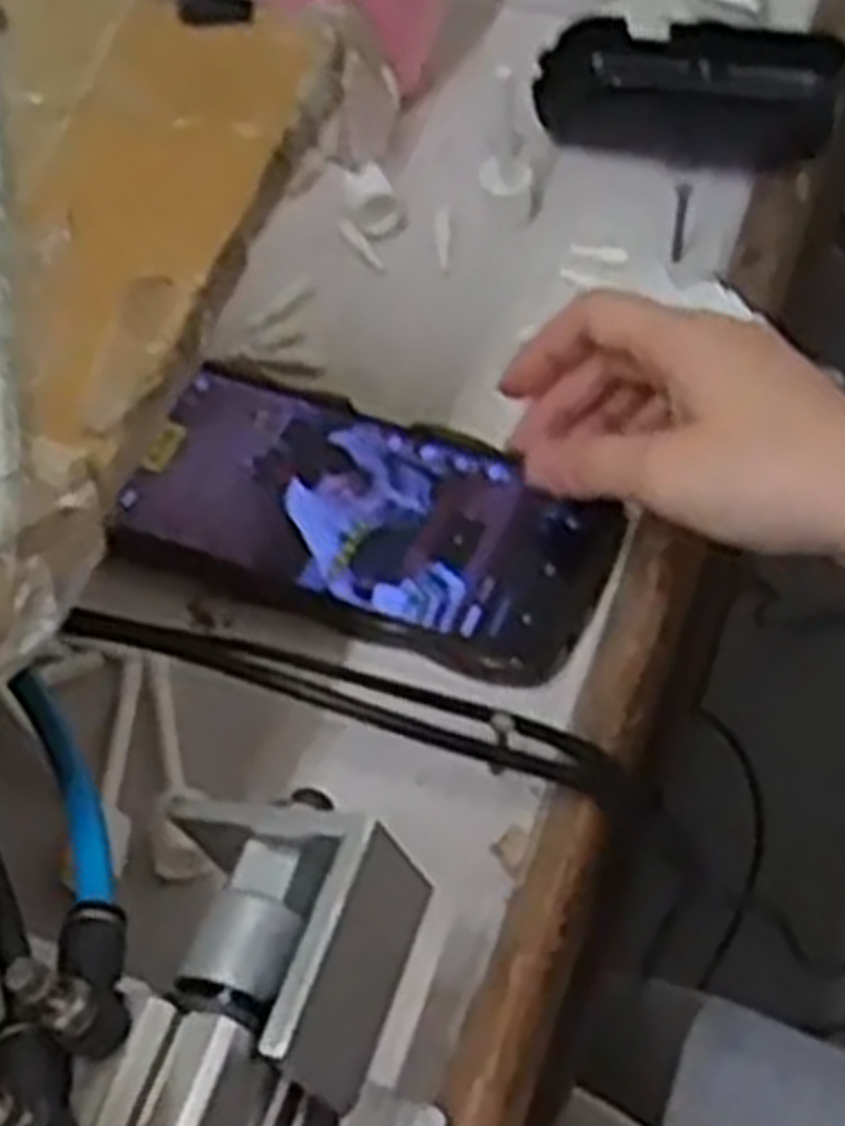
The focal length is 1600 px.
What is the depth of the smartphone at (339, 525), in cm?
52.3
